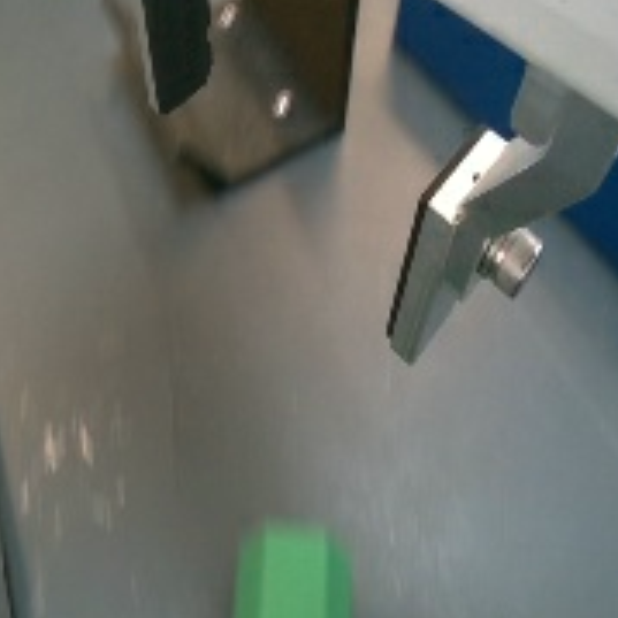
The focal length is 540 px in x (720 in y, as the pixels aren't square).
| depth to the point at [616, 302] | 11in. |
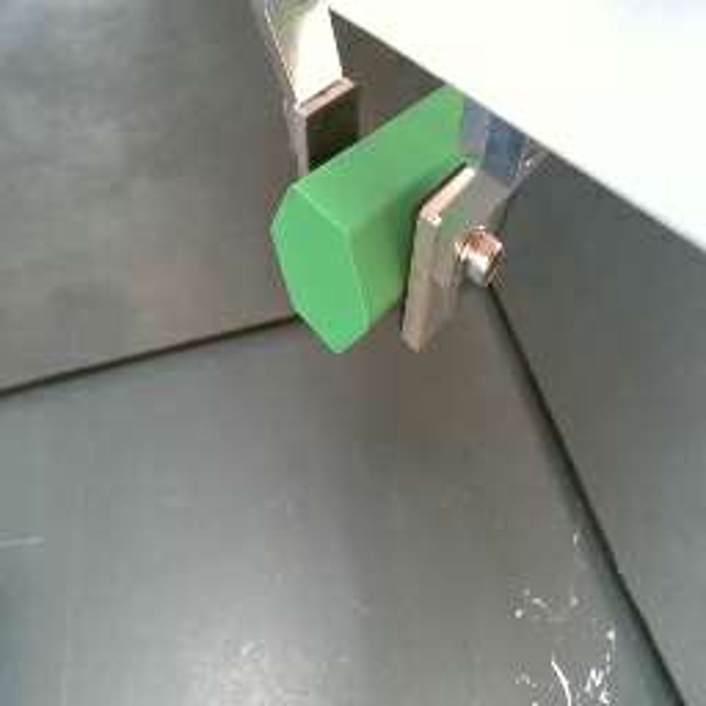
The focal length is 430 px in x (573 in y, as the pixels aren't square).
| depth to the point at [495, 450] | 9in. |
